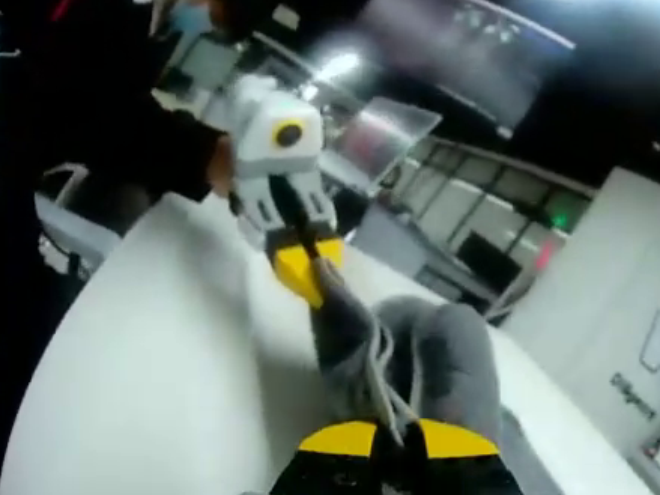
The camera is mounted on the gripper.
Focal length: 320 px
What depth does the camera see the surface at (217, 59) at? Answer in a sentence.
The z-distance from the camera to the surface at (217, 59) is 416.5 centimetres.
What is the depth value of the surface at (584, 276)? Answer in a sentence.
The surface at (584, 276) is at a depth of 204.0 centimetres.
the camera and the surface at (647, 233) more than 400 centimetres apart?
No
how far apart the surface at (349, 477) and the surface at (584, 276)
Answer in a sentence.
Going straight from the surface at (349, 477) to the surface at (584, 276) covers 288.5 centimetres.
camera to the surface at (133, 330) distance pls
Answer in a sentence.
The surface at (133, 330) lies at roughly 17.4 centimetres from the camera.
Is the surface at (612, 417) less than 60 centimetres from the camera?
No
